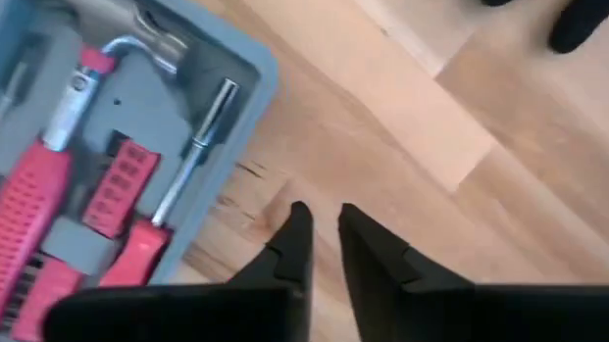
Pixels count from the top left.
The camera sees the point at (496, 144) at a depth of 18.3 centimetres.
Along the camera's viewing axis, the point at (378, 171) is 18.1 centimetres out.
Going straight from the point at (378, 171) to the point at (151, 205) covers 12.3 centimetres.
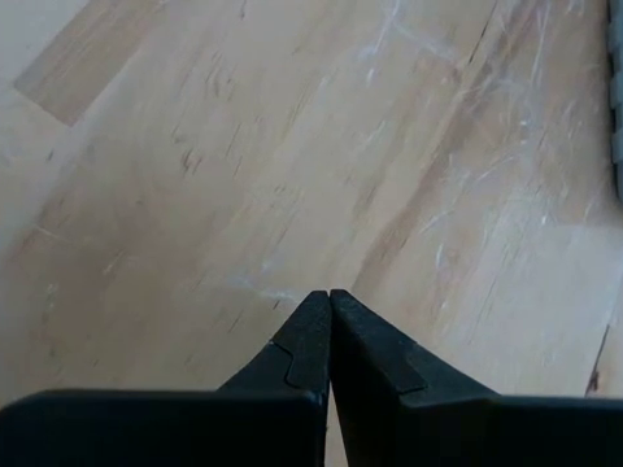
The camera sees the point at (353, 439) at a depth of 8.0 centimetres.
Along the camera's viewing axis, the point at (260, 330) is 11.9 centimetres out.
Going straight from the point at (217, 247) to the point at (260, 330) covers 2.7 centimetres.
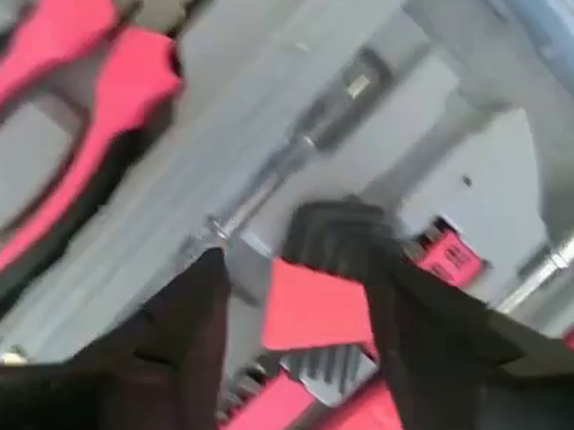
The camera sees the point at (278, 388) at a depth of 16.1 centimetres.
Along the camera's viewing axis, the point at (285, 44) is 13.1 centimetres out.
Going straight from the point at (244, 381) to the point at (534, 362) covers 11.3 centimetres.
